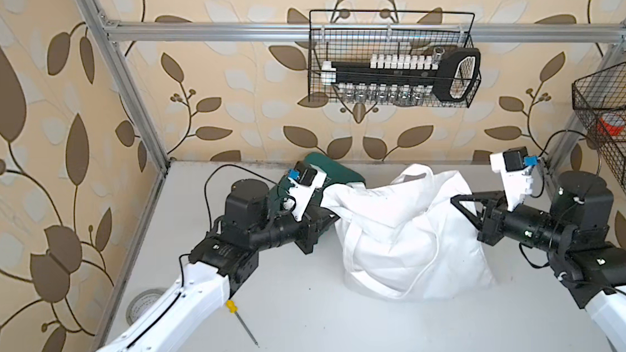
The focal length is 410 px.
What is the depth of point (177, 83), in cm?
105.4
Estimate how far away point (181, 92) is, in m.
1.08
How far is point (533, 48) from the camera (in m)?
0.98
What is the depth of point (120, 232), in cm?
99.9
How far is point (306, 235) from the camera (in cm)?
66.9
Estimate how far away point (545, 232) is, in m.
0.59
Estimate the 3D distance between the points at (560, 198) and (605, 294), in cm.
13.4
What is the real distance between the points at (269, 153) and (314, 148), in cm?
13.8
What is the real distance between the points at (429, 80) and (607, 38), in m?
0.45
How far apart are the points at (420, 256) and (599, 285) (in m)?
0.31
